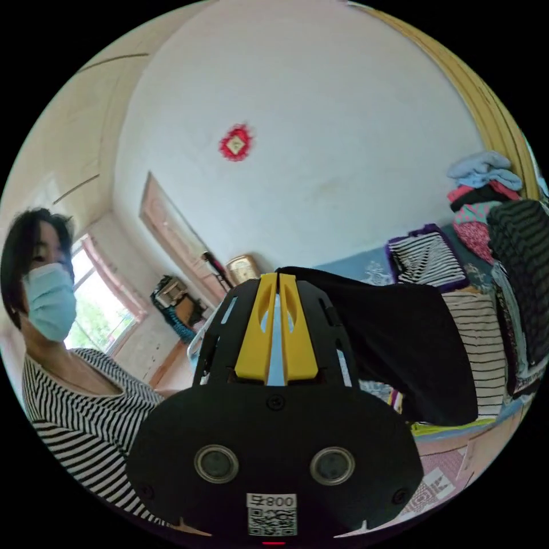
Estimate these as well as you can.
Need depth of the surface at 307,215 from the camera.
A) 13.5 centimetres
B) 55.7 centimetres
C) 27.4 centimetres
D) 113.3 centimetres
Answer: D
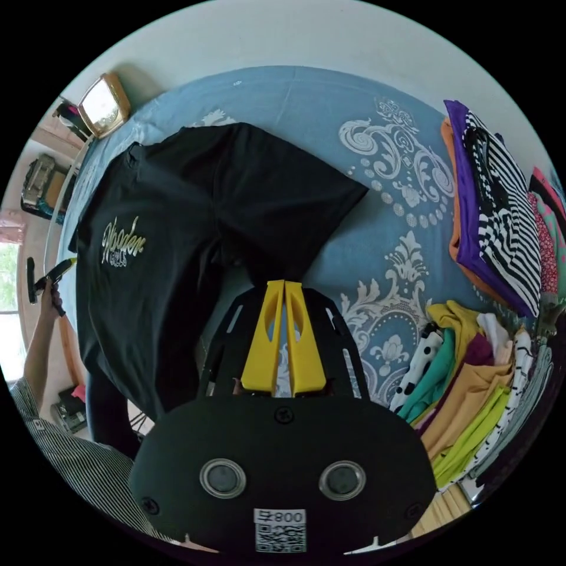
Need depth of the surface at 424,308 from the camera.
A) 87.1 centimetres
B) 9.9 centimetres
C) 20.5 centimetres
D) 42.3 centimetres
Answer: C
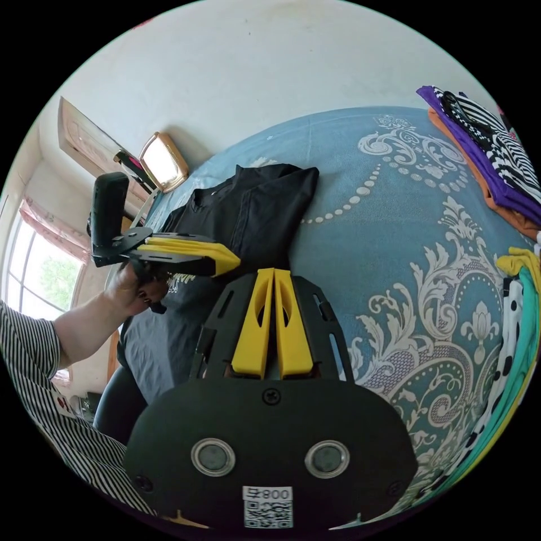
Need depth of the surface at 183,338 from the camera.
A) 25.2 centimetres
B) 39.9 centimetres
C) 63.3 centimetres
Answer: A
